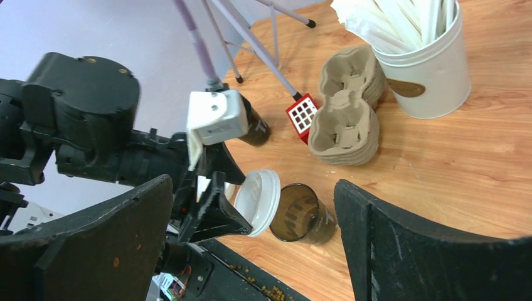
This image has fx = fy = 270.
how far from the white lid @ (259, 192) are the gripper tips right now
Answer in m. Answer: 0.197
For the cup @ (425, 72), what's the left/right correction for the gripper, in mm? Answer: right: 217
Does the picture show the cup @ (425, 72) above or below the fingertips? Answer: above
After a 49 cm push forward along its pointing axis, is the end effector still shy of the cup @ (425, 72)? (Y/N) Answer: N
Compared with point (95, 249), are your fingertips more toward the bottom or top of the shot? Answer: top
